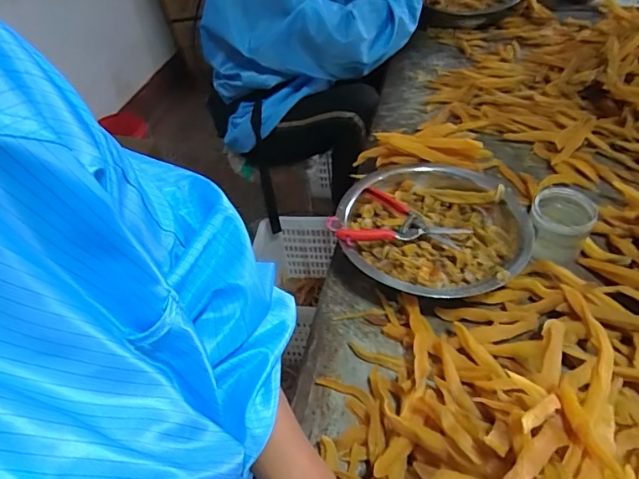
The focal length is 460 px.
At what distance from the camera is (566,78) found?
1008mm

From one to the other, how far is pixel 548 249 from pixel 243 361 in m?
0.553

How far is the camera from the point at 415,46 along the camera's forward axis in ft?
4.182

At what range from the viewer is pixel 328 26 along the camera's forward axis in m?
1.020

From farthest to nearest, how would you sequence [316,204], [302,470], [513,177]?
[316,204] → [513,177] → [302,470]

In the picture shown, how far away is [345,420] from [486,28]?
1.137 m

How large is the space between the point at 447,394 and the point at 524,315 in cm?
17.3

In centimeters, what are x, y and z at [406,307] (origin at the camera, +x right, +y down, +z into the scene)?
(11.9, 9.3, 63.5)

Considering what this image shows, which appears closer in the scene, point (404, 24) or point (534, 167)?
point (534, 167)

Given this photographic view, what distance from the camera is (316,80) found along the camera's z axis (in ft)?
3.770

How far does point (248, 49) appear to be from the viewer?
3.555 feet

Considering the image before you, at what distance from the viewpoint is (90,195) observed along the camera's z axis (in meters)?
0.186

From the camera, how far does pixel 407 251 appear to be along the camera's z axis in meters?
0.674

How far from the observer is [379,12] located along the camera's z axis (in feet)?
3.439

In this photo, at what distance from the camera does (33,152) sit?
0.169m

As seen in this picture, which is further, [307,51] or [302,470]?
[307,51]

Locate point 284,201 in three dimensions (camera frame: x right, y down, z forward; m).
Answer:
(-0.157, -0.170, 2.073)

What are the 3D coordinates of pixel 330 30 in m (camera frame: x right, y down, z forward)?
(0.024, -0.461, 1.027)

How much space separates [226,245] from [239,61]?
91.8cm

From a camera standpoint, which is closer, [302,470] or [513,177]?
[302,470]

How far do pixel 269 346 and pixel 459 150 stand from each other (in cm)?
58.3

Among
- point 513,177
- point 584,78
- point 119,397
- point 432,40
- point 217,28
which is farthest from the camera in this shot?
point 432,40

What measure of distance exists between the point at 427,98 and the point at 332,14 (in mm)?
287
